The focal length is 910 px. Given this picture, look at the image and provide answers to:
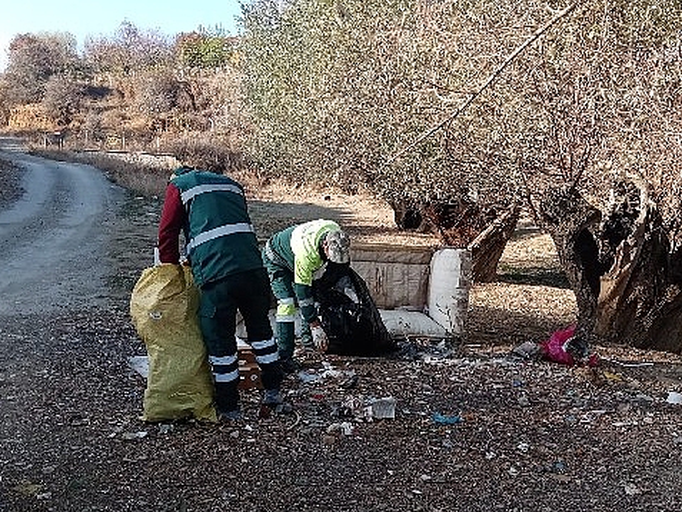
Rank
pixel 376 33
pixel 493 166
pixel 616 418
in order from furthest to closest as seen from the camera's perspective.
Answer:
pixel 376 33
pixel 493 166
pixel 616 418

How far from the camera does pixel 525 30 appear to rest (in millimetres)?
7081

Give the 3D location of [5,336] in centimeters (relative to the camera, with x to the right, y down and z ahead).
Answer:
(-298, 72, 810)

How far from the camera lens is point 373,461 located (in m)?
4.82

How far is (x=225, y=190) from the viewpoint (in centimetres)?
539

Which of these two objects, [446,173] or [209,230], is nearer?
[209,230]

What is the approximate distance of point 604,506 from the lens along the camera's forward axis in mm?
4258

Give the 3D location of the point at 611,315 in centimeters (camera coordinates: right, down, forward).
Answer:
(294, 65, 983)

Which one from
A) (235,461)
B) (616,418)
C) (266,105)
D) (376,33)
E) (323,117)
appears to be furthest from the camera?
(266,105)

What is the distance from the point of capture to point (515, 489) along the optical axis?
4.46 m

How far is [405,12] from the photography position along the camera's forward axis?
34.2ft

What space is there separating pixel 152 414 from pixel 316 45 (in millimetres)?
9908

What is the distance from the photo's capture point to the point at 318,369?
683 cm

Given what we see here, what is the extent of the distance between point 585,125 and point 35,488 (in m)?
5.61

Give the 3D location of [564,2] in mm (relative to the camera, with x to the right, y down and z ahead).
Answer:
(1792, -2038, 7271)

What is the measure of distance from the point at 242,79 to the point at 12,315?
14.0 m

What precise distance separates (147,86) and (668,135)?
4976 centimetres

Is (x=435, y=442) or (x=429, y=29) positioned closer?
(x=435, y=442)

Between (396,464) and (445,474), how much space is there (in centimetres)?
27

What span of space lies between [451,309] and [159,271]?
373 centimetres

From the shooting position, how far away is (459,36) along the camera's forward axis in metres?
8.38

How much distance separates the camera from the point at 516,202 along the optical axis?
31.5 feet

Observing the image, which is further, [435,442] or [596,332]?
[596,332]
